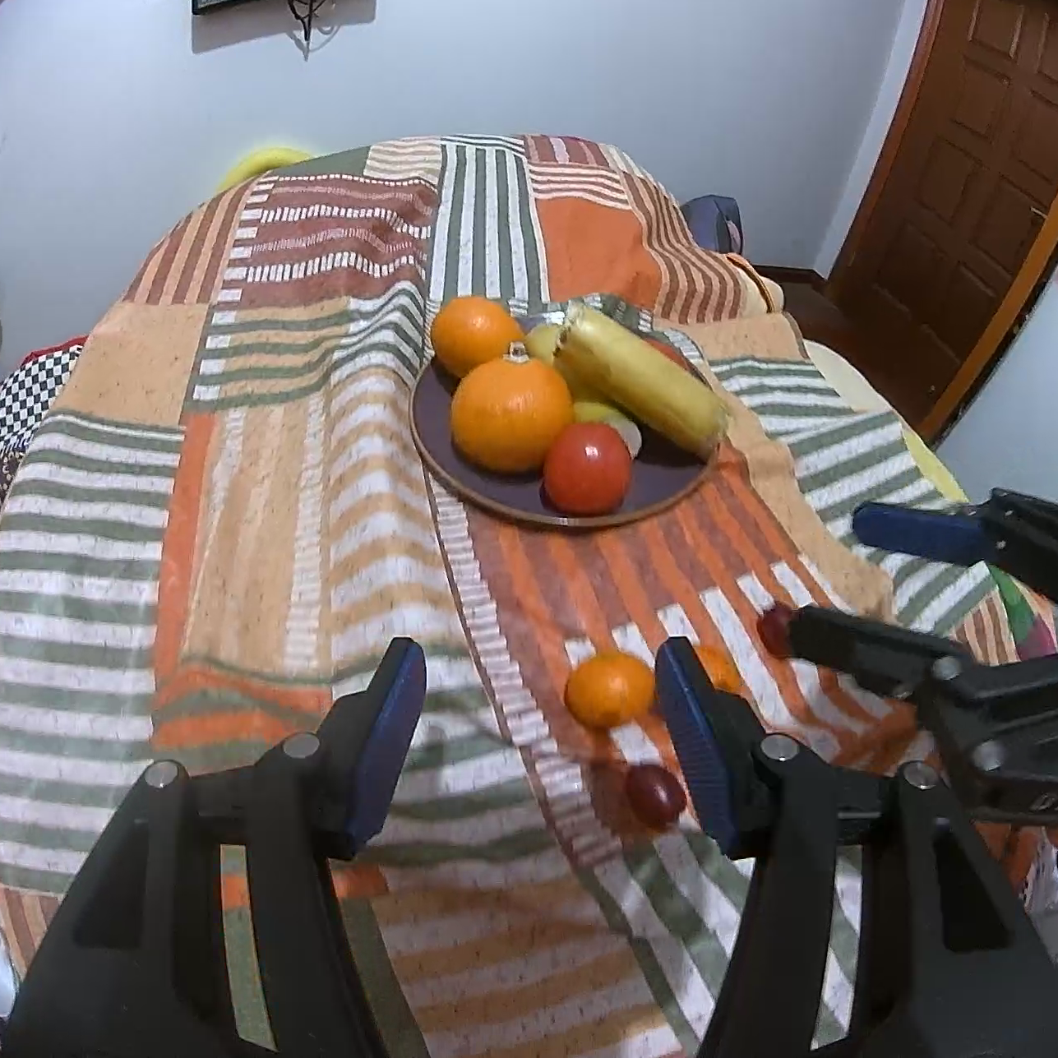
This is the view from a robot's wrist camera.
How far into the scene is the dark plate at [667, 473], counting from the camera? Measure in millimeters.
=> Around 283 mm
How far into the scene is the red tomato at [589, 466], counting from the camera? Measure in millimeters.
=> Around 241 mm
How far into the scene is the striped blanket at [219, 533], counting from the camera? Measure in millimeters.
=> Around 233 mm
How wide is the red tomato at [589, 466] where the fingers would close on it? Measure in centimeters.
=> Around 4.4 cm
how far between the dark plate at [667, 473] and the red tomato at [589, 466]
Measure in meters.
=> Around 0.064 m
